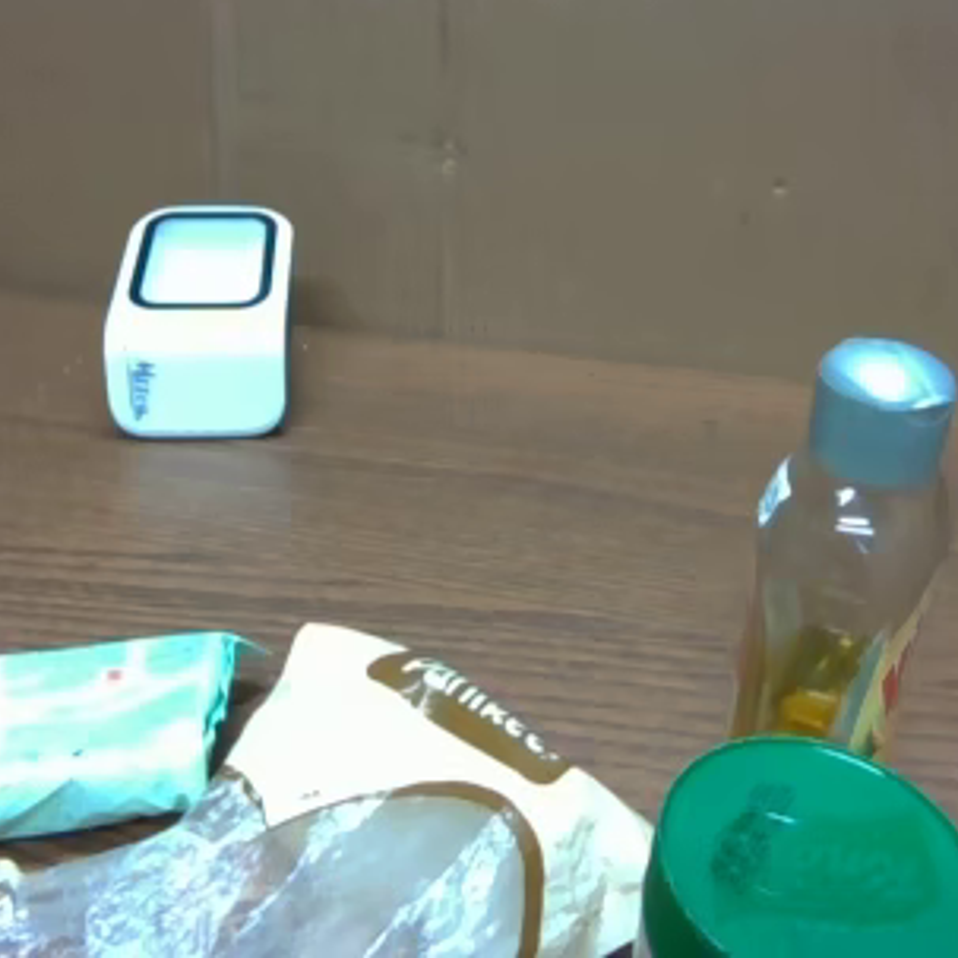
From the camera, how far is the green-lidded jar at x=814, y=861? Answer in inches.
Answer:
That's 8.1 in.
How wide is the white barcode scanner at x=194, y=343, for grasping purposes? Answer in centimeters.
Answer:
Looks like 8.9 cm.
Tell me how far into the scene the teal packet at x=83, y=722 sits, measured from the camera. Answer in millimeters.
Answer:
I'd estimate 312 mm.
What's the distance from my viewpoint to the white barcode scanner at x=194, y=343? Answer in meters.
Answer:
Roughly 0.505 m from the viewpoint.
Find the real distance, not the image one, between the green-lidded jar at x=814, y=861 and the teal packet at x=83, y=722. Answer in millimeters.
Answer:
Just about 216 mm.
